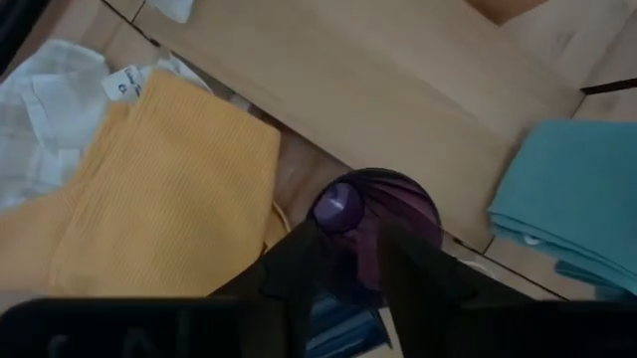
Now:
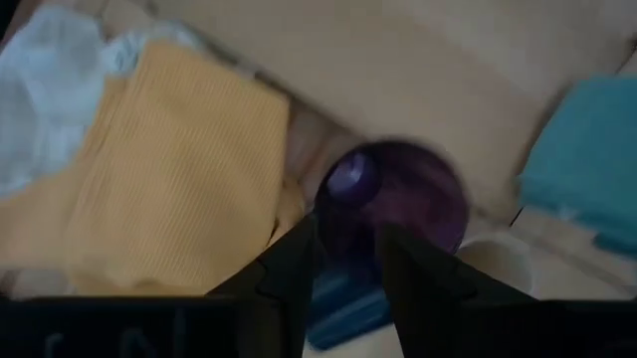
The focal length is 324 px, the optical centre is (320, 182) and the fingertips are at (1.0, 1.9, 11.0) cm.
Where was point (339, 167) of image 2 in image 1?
[325, 195]
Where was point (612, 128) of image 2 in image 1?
[568, 165]
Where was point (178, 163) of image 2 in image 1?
[173, 186]
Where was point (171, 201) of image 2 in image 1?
[164, 222]
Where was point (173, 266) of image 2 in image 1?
[160, 285]
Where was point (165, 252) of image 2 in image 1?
[154, 271]
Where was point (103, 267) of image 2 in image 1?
[88, 286]
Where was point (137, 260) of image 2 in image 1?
[125, 279]
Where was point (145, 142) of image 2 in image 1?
[142, 166]
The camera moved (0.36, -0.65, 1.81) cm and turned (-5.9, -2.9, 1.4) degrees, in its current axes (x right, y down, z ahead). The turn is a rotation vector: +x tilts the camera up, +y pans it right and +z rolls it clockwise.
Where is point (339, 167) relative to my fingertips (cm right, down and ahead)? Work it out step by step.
In image 1: (325, 195)
Lens distortion: small
Corrected for the turn = (325, 195) rotated by (5.9, 2.9, -1.4) degrees = (341, 161)
Disparity in y = 161 - 167 = -6 px, too small to triangulate
Depth by eye ≈ 17.6 cm
Right of the camera = (x - centre x) · depth / focal length = (339 - 320) · 17.6 / 324 = 1.0 cm
Down from the camera = (y - centre y) · depth / focal length = (167 - 182) · 17.6 / 324 = -0.8 cm
Offset = (right, down, depth) - fingertips = (1.0, -0.8, 17.6) - (1.0, 1.9, 11.0) = (0.0, -2.7, 6.6) cm
Between the fingers? no
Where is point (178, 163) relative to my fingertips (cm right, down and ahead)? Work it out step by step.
In image 1: (173, 186)
Lens distortion: small
Corrected for the turn = (173, 186) rotated by (5.9, 2.9, -1.4) degrees = (192, 156)
Disparity in x = 192 - 178 = 14 px
Pixels from centre = 192 - 320 = -128 px
Depth = (focal length · move right - pixels from centre · move ahead) / disparity = (324 · 0.36 - (-128) · 1.81) / 14 = (116.64 - (-231.68)) / 14 = 348.32 / 14 = 24.9 cm
Right of the camera = (x - centre x) · depth / focal length = (178 - 320) · 24.9 / 324 = -10.9 cm
Down from the camera = (y - centre y) · depth / focal length = (163 - 182) · 24.9 / 324 = -1.5 cm
Offset = (right, down, depth) - fingertips = (-10.9, -1.5, 24.9) - (1.0, 1.9, 11.0) = (-11.9, -3.4, 13.9) cm
Between the fingers? no
